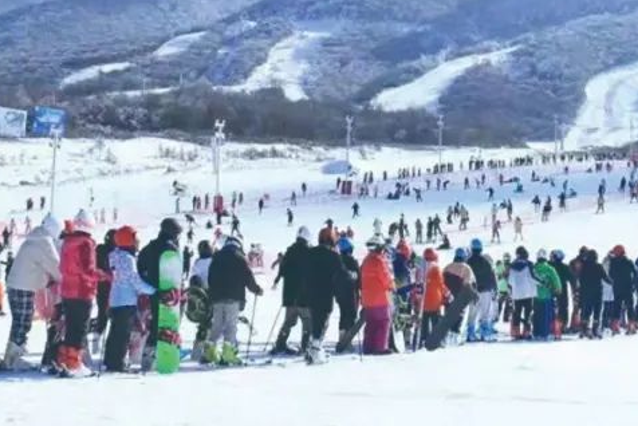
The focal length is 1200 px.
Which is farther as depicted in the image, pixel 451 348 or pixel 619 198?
pixel 619 198

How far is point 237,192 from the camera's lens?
58562 mm

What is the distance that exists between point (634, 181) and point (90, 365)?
46050 millimetres

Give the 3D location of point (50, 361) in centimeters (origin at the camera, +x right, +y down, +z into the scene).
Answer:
(-215, 118, 984)

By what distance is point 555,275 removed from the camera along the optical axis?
48.7 ft

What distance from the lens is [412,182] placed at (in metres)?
62.1

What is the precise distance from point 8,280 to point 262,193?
4937cm

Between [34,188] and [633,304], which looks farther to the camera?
[34,188]

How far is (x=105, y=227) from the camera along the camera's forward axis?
4557 cm

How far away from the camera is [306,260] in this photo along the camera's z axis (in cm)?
1128

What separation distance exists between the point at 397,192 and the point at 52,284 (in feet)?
147

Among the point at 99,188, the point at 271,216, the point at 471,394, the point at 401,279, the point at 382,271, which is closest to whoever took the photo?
the point at 471,394

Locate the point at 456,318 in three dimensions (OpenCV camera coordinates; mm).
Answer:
(1481, 1129, 13002)

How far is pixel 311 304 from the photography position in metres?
11.3

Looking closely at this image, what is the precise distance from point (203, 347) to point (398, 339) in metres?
4.39

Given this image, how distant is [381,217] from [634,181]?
46.7 feet

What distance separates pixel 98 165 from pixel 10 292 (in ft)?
224

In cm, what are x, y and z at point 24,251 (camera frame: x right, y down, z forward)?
(-233, 30, 967)

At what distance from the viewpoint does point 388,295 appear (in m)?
12.1

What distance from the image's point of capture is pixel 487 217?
4472 cm

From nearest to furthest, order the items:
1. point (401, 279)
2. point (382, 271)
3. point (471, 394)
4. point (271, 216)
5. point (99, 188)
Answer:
1. point (471, 394)
2. point (382, 271)
3. point (401, 279)
4. point (271, 216)
5. point (99, 188)

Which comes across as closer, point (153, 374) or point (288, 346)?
point (153, 374)

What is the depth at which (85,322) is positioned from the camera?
9652 mm
